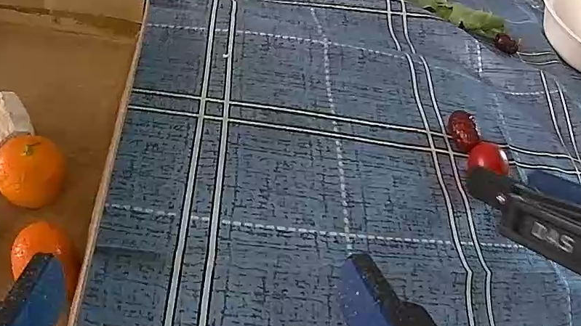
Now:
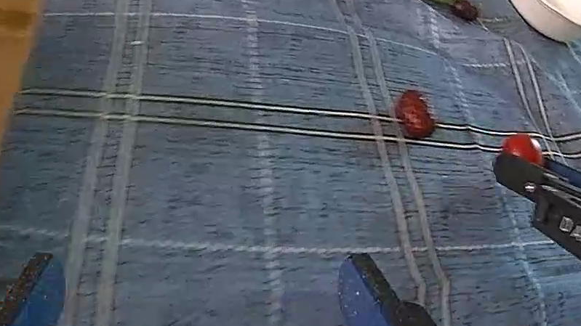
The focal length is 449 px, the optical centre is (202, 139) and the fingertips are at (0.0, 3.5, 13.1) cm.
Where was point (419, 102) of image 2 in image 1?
[467, 122]
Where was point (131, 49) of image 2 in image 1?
[221, 60]
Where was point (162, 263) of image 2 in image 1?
[256, 242]
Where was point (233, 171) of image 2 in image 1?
[313, 169]
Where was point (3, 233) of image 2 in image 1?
[115, 210]
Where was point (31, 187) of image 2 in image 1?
[138, 172]
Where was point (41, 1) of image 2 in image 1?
[145, 12]
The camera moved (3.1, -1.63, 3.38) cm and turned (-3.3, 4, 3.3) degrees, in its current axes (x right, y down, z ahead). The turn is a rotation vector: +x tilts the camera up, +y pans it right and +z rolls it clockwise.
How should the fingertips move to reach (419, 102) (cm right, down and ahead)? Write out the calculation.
Same point in image 1: (467, 122)
Lens distortion: too large to triangulate
Depth by eye ≈ 24.6 cm
Right of the camera ≈ 13.0 cm
Down from the camera ≈ -2.2 cm
Offset = (right, down, depth) - fingertips = (13.0, -2.2, 24.6) - (0.0, 3.5, 13.1) = (13.0, -5.7, 11.5) cm
Between the fingers? no
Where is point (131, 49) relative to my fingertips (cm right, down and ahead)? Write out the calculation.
Same point in image 1: (221, 60)
Lens distortion: small
Corrected for the turn = (221, 60) rotated by (3.3, -4, -3.3) degrees = (184, 33)
Parallax in x = 184 - 131 = 53 px
Pixels from centre = 184 - 202 = -18 px
Depth = (focal length × move right - pixels from centre × move ahead) / parallax = (449 × 3.1 - (-18) × 3.38) / 53 = (1391.9 - (-60.84)) / 53 = 1452.74 / 53 = 27.4 cm
Right of the camera ≈ -4.5 cm
Down from the camera ≈ -5.7 cm
Offset = (right, down, depth) - fingertips = (-4.5, -5.7, 27.4) - (0.0, 3.5, 13.1) = (-4.5, -9.2, 14.3) cm
Between the fingers? no
